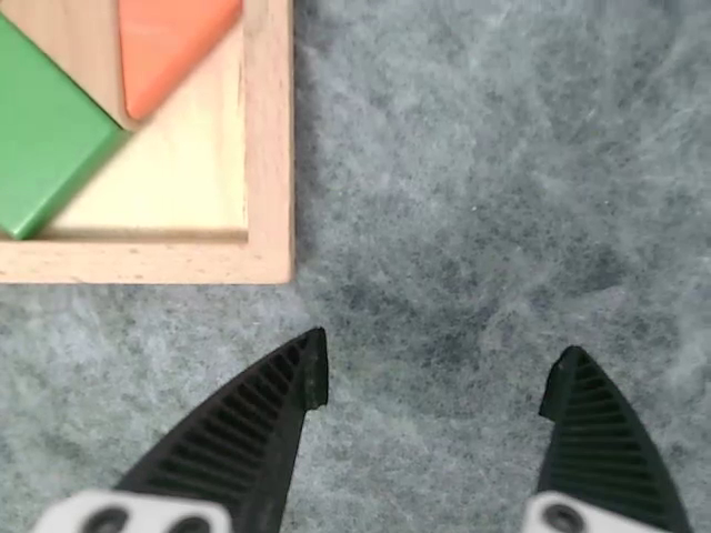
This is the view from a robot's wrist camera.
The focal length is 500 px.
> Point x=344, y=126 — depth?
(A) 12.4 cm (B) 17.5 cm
(A)
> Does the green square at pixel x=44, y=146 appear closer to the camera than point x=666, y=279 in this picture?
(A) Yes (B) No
(A)
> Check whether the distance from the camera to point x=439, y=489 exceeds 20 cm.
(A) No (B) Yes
(A)
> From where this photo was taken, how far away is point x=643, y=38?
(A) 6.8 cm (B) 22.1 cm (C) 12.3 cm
(C)
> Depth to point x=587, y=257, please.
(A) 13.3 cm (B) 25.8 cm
(A)
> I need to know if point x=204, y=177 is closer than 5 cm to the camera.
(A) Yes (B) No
(B)
